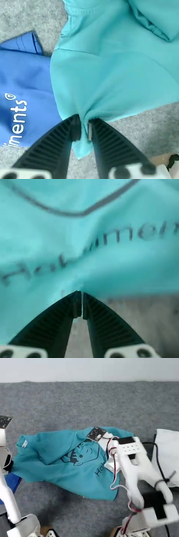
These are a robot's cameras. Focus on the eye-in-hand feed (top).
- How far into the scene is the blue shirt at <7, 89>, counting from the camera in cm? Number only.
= 20.0
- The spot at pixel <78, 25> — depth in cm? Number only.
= 16.2
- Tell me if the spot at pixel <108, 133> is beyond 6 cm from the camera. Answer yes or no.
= yes
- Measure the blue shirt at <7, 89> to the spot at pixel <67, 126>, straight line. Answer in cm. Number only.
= 12.0
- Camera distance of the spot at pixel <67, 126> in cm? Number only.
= 11.5
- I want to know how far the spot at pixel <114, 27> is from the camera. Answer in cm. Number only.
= 16.3
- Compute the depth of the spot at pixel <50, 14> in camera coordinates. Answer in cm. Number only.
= 18.5
